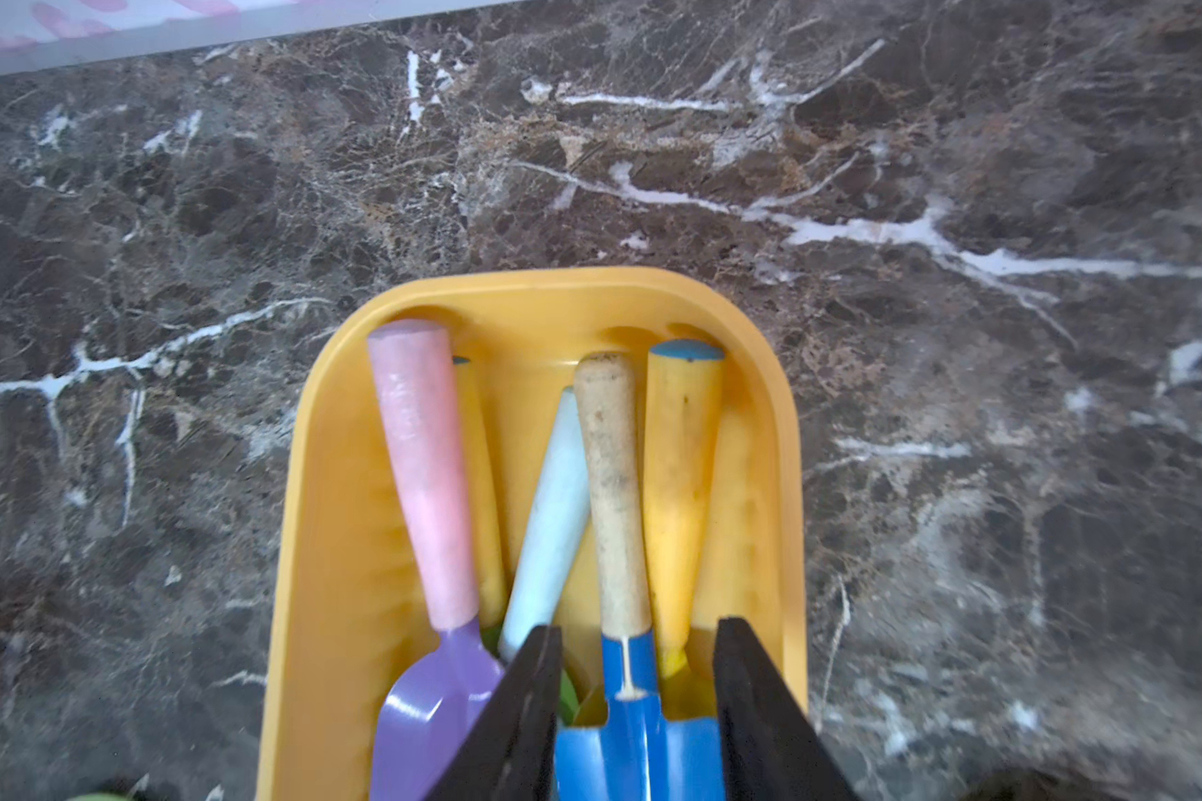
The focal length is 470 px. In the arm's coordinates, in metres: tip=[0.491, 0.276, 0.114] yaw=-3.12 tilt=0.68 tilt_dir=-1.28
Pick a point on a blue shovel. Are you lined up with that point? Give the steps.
Blue shovel: at (629, 680)
Going straight down, the gripper lands at: (671, 585)
Offset right in the image ≈ -0.014 m
Offset up in the image ≈ -0.028 m
Image right, in the arm's axes = (cos(yaw), sin(yaw)) = (cos(-3.12), sin(-3.12)) = (-1.000, -0.022)
Image up, in the arm's axes = (-sin(yaw), cos(yaw)) = (0.022, -1.000)
Move = offset right · image right + offset up · image up = -0.014 · (-1.000, -0.022) + (-0.028) · (0.022, -1.000) = (0.013, 0.028) m
Goal = tip + move = (0.491, 0.276) + (0.013, 0.028) = (0.504, 0.304) m
Distance to move = √(0.013² + 0.028²) = 0.031 m
Lined up (within 0.02 m)? 0.031 ≥ 0.02, so no
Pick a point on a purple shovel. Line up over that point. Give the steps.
Purple shovel: at (430, 711)
Going straight down, the gripper lands at: (671, 585)
Offset right in the image ≈ -0.092 m
Offset up in the image ≈ -0.048 m
Image right, in the arm's axes = (cos(yaw), sin(yaw)) = (cos(-3.12), sin(-3.12)) = (-1.000, -0.022)
Image up, in the arm's axes = (-sin(yaw), cos(yaw)) = (0.022, -1.000)
Move = offset right · image right + offset up · image up = -0.092 · (-1.000, -0.022) + (-0.048) · (0.022, -1.000) = (0.091, 0.050) m
Goal = tip + move = (0.491, 0.276) + (0.091, 0.050) = (0.582, 0.326) m
Distance to move = √(0.091² + 0.050²) = 0.104 m
Lined up before the move (within 0.02 m)? 0.104 ≥ 0.02, so no
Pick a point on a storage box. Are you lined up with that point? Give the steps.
Storage box: at (330, 488)
Going straight down, the gripper lands at: (671, 585)
Offset right in the image ≈ -0.115 m
Offset up in the image ≈ 0.029 m
Image right, in the arm's axes = (cos(yaw), sin(yaw)) = (cos(-3.12), sin(-3.12)) = (-1.000, -0.022)
Image up, in the arm's axes = (-sin(yaw), cos(yaw)) = (0.022, -1.000)
Move = offset right · image right + offset up · image up = -0.115 · (-1.000, -0.022) + 0.029 · (0.022, -1.000) = (0.116, -0.026) m
Goal = tip + move = (0.491, 0.276) + (0.116, -0.026) = (0.607, 0.250) m
Distance to move = √(0.116² + (-0.026)²) = 0.119 m
Lined up (within 0.02 m)? 0.119 ≥ 0.02, so no
